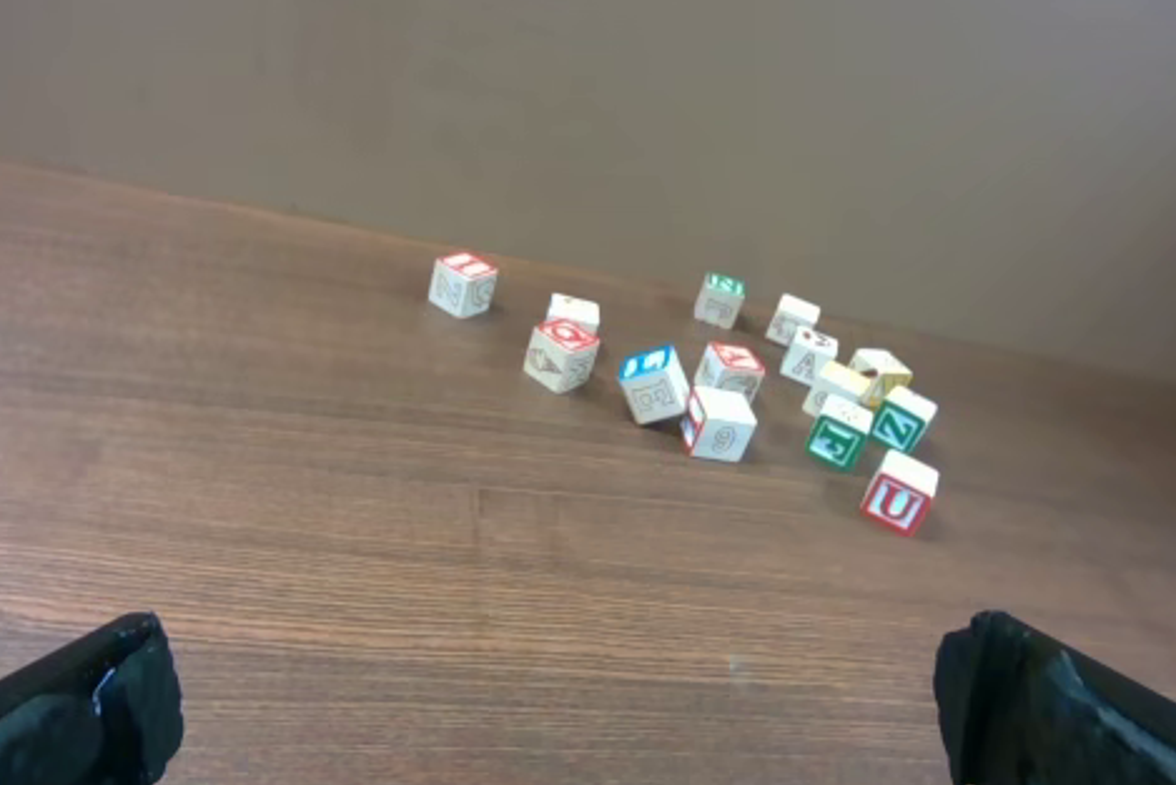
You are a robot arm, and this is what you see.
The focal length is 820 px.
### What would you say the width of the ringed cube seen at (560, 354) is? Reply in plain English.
Looks like 1.4 inches.

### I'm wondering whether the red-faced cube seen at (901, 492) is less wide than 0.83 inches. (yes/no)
No.

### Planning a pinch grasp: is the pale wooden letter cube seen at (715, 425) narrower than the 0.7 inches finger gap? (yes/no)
No.

